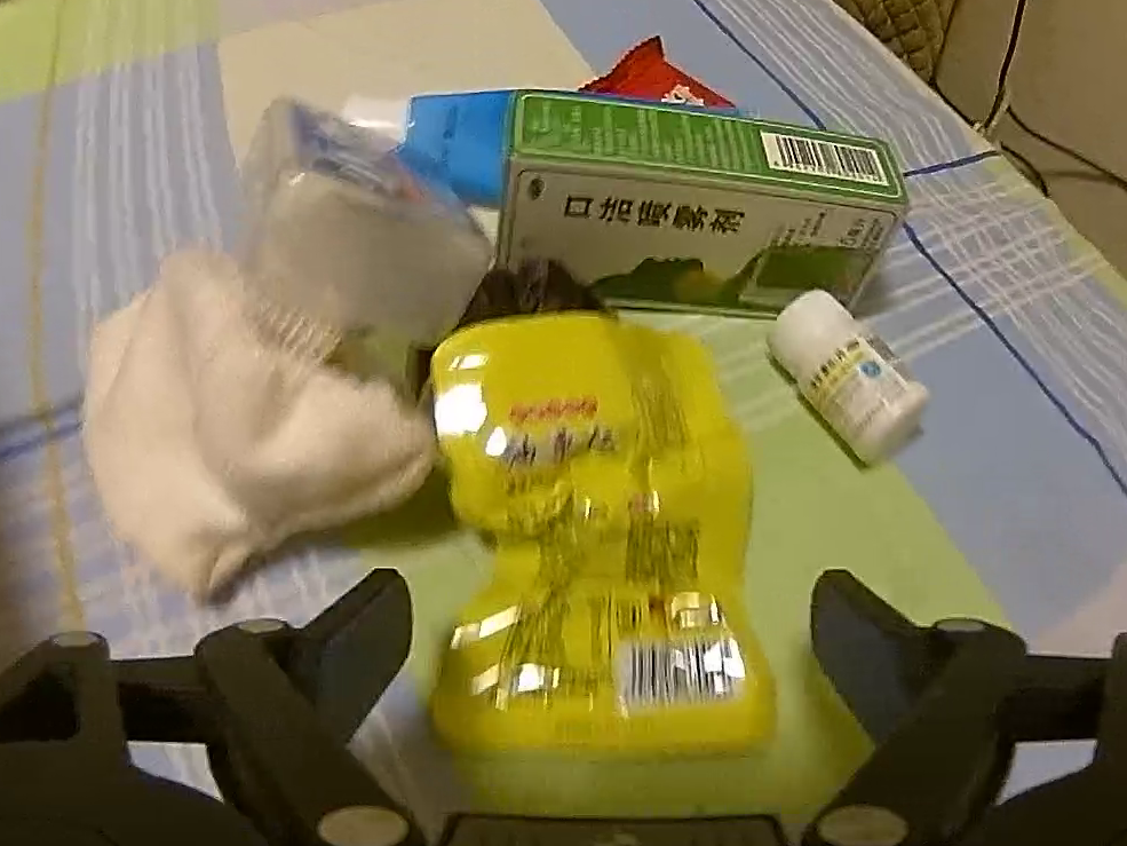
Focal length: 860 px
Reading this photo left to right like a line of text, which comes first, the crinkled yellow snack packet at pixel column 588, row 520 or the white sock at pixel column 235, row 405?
the white sock

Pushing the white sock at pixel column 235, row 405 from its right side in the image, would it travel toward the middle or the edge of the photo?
the edge

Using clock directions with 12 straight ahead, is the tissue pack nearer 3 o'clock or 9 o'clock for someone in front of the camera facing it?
3 o'clock

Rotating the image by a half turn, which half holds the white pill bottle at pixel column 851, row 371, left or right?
left

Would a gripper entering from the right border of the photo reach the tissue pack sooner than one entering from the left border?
no

